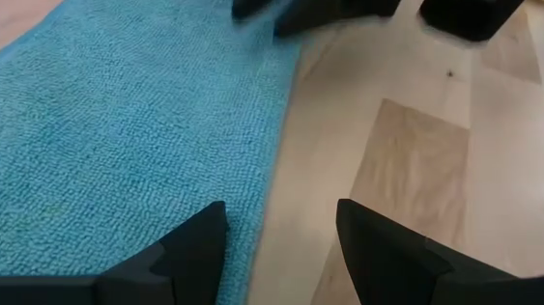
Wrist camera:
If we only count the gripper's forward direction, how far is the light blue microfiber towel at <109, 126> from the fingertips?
about 0.034 metres
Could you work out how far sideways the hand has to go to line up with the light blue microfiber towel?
left 0.071 metres
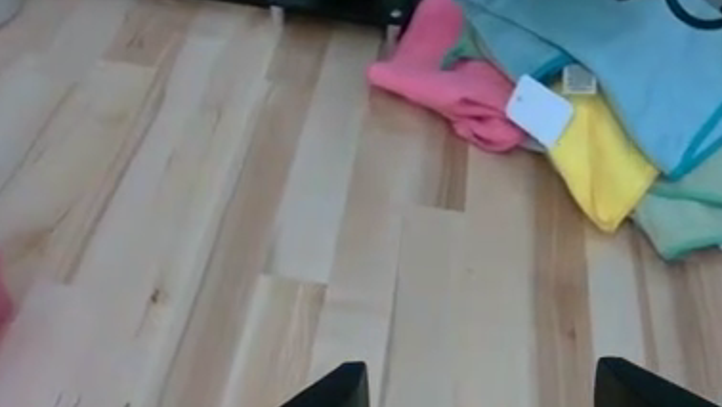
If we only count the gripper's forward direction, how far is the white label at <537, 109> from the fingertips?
about 0.384 metres
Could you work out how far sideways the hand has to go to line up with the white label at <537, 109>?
right 0.075 metres
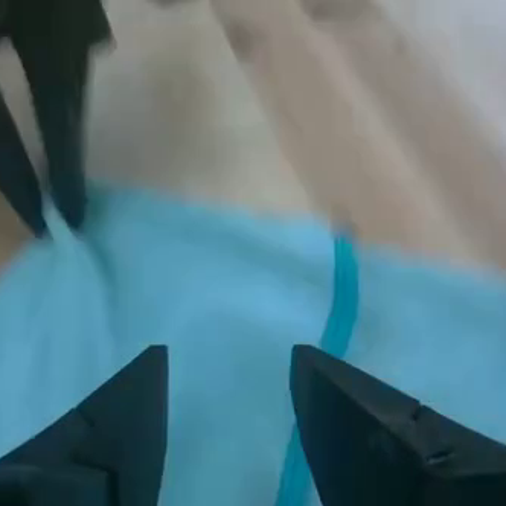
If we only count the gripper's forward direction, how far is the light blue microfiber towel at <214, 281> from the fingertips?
about 0.066 metres
